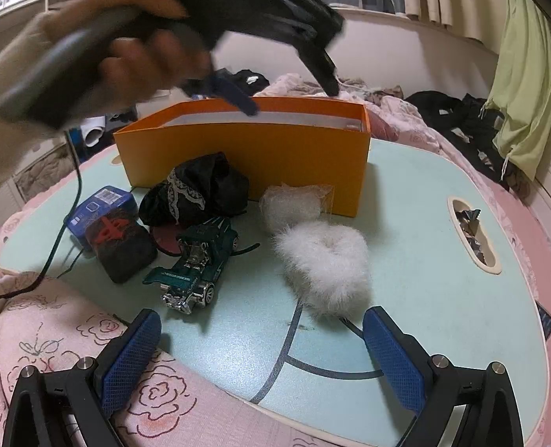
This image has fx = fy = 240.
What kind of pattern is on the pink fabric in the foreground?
Swirling floral line pattern
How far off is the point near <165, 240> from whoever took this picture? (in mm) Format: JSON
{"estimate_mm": 175}
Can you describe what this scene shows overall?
A pale tabletop holds an orange box, a dark green toy car, fuzzy white items, black bunched material and a few small dark items. A blurred hand holds a dark gripper-like device above them, and blue-padded gripper fingers show at the bottom edge. Patterned pink fabric and other cloth surround the table.
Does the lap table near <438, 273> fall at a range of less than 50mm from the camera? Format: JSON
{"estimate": false}
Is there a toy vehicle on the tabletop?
Yes, there is a toy vehicle on the tabletop.
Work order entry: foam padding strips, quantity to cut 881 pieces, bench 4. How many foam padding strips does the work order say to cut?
The work order says to cut 881 pieces.
